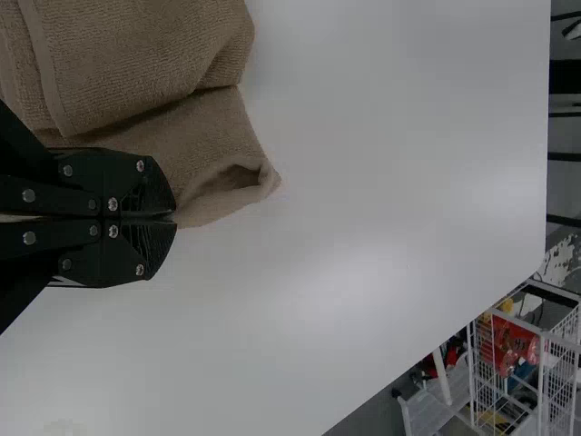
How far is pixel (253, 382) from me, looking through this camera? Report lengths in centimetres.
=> I'd estimate 40.2 cm.
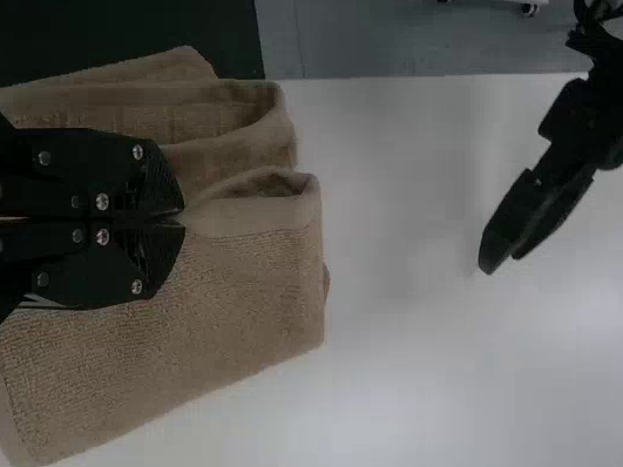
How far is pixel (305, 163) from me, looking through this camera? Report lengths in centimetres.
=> I'd estimate 36.9 cm.
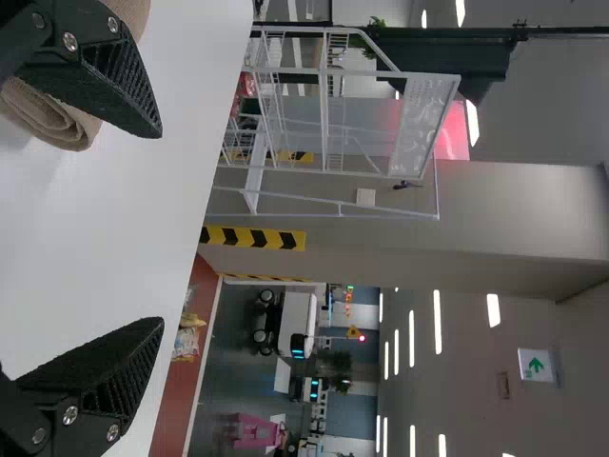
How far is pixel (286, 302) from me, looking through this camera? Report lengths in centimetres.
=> I'd estimate 464.9 cm.
